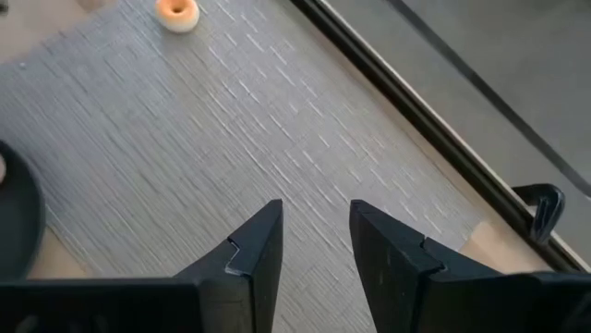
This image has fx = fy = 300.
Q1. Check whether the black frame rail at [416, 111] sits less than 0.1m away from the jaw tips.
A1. No

